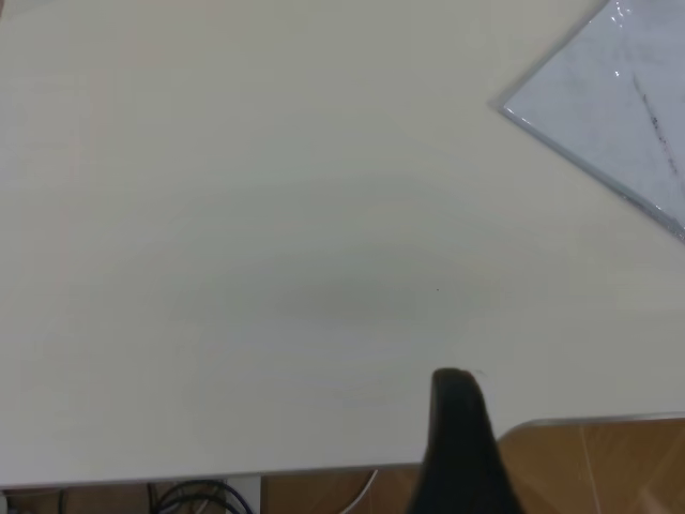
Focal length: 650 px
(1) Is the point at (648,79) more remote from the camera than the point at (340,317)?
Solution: Yes
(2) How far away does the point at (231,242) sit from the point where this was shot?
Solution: Approx. 52.0 centimetres
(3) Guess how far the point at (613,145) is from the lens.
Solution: Approx. 56.0 centimetres
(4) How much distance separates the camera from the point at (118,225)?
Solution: Approx. 52.5 centimetres
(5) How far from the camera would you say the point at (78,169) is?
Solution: Approx. 54.9 centimetres
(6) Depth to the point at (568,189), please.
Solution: Approx. 54.2 centimetres
